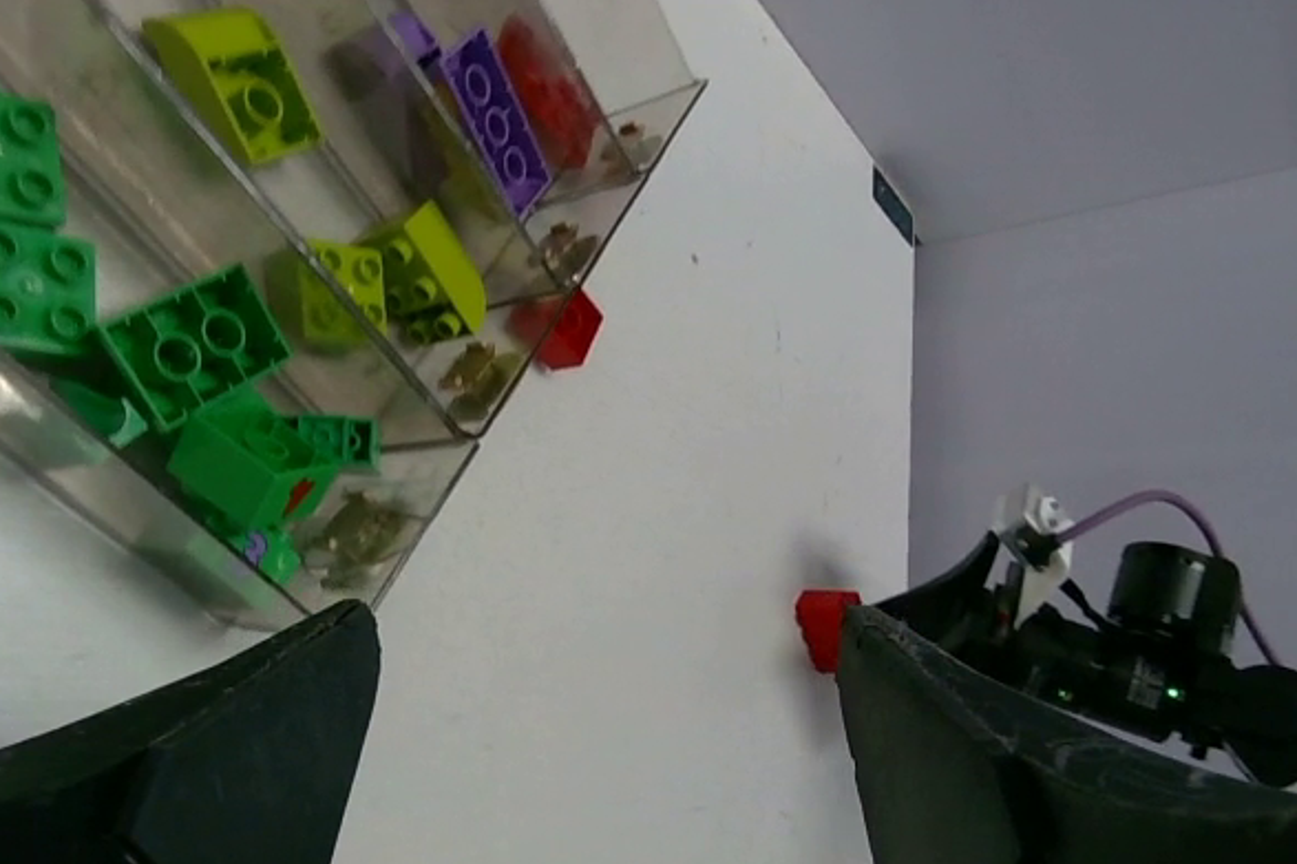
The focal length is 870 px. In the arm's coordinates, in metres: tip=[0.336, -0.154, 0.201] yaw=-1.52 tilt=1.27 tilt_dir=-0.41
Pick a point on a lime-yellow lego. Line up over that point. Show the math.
Lime-yellow lego: pixel (434, 283)
Going straight down, the gripper lands at: (103, 631)
Offset right in the image ≈ 0.086 m
Offset up in the image ≈ 0.130 m
Image right, in the arm's axes = (cos(yaw), sin(yaw)) = (cos(-1.52), sin(-1.52)) = (0.051, -0.999)
Image up, in the arm's axes = (-sin(yaw), cos(yaw)) = (0.999, 0.051)
Move = offset right · image right + offset up · image up = 0.086 · (0.051, -0.999) + 0.130 · (0.999, 0.051) = (0.134, -0.079) m
New position = tip + move = (0.336, -0.154) + (0.134, -0.079) = (0.470, -0.233) m
Length of the move = √(0.134² + (-0.079)²) = 0.156 m
Already lined up (within 0.02 m)? 0.156 ≥ 0.02, so no
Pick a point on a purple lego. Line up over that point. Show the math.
Purple lego: pixel (478, 80)
Going straight down, the gripper lands at: (103, 631)
Offset right in the image ≈ 0.088 m
Offset up in the image ≈ 0.206 m
Image right, in the arm's axes = (cos(yaw), sin(yaw)) = (cos(-1.52), sin(-1.52)) = (0.051, -0.999)
Image up, in the arm's axes = (-sin(yaw), cos(yaw)) = (0.999, 0.051)
Move = offset right · image right + offset up · image up = 0.088 · (0.051, -0.999) + 0.206 · (0.999, 0.051) = (0.210, -0.077) m
New position = tip + move = (0.336, -0.154) + (0.210, -0.077) = (0.546, -0.231) m
Length of the move = √(0.210² + (-0.077)²) = 0.224 m
Already lined up (within 0.02 m)? 0.224 ≥ 0.02, so no
